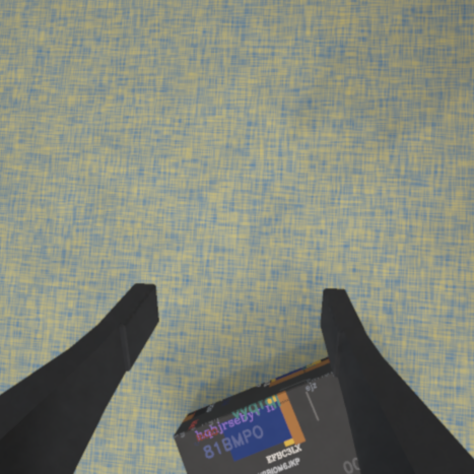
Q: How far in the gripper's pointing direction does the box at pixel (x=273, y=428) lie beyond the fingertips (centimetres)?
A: Roughly 6.8 centimetres
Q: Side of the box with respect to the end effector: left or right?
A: Right
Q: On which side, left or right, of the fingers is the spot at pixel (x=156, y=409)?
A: Left
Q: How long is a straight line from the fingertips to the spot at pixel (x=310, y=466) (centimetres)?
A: Roughly 18.1 centimetres
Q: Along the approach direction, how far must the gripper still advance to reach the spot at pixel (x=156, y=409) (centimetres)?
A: Roughly 10.4 centimetres
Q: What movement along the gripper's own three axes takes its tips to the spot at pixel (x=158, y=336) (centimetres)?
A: 8.7 centimetres to the left; 10.8 centimetres down; 12.7 centimetres forward
